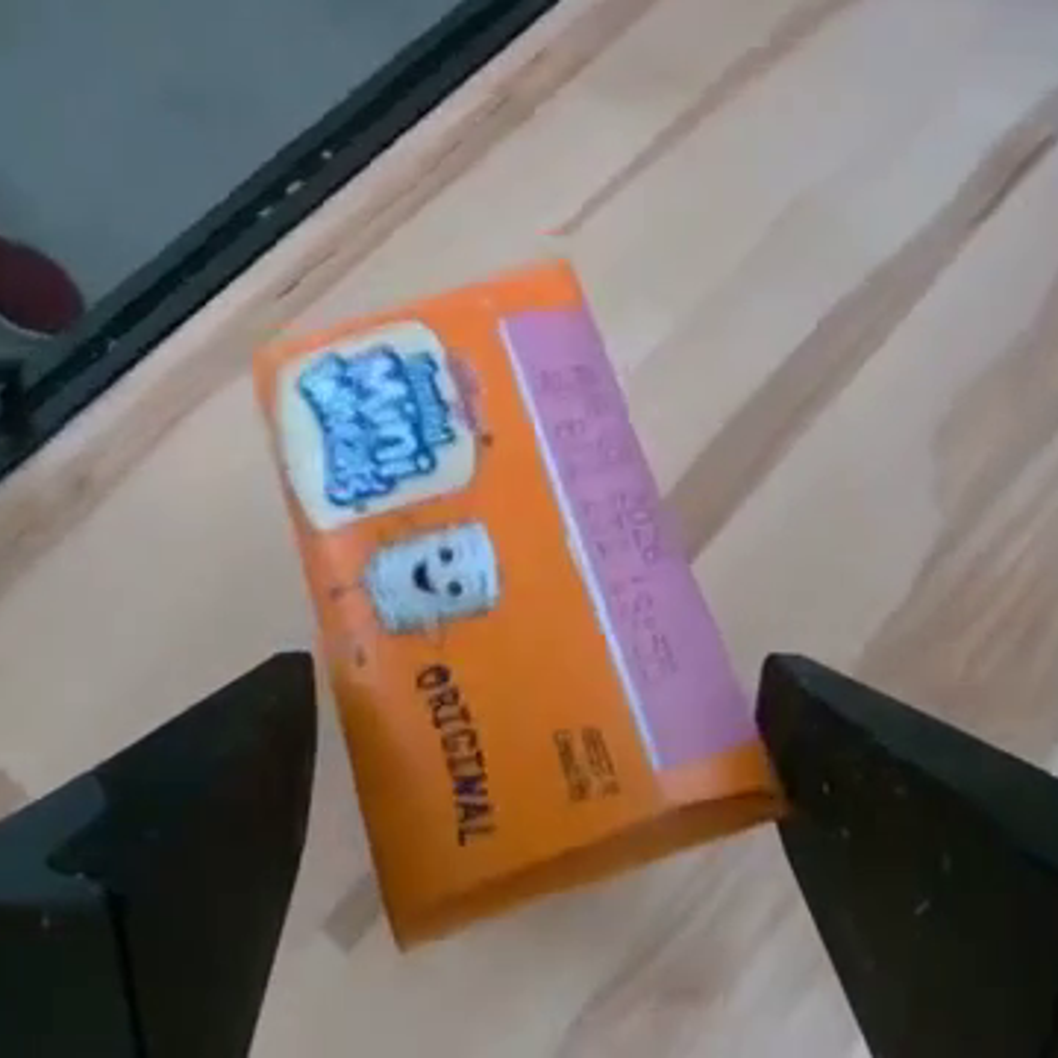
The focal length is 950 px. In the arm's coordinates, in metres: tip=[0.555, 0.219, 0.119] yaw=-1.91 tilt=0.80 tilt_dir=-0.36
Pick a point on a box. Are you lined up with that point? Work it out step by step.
Box: at (498, 589)
Going straight down, the gripper lands at: (543, 696)
Gap right in the image ≈ -0.006 m
Gap up in the image ≈ 0.007 m
Image right, in the arm's axes = (cos(yaw), sin(yaw)) = (cos(-1.91), sin(-1.91)) = (-0.333, -0.943)
Image up, in the arm's axes = (-sin(yaw), cos(yaw)) = (0.943, -0.333)
Move = gap right · image right + gap up · image up = -0.006 · (-0.333, -0.943) + 0.007 · (0.943, -0.333) = (0.009, 0.003) m
Goal = tip + move = (0.555, 0.219) + (0.009, 0.003) = (0.564, 0.222) m
Distance to move = √(0.009² + 0.003²) = 0.009 m
Lined up (within 0.02 m)? 0.009 < 0.02, so yes
